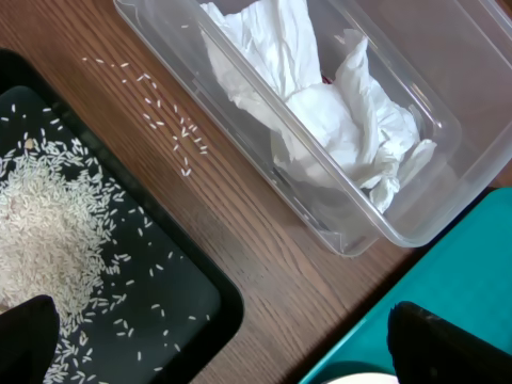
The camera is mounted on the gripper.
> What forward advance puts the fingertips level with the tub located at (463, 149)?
24.5cm
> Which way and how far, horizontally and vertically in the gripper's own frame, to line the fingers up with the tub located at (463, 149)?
22.9cm to the right and 3.5cm down
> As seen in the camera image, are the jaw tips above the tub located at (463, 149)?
no
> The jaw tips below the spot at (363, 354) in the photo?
no
